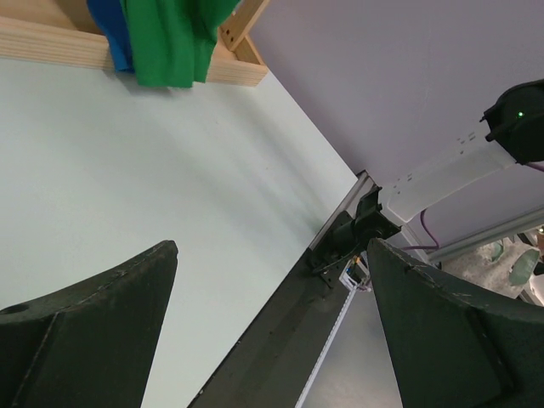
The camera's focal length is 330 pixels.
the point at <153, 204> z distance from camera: 46.2 cm
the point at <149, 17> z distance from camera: 49.1 cm
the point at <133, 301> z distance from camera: 10.3 cm
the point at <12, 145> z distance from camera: 38.3 cm
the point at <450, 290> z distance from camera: 8.6 cm
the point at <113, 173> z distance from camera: 44.6 cm
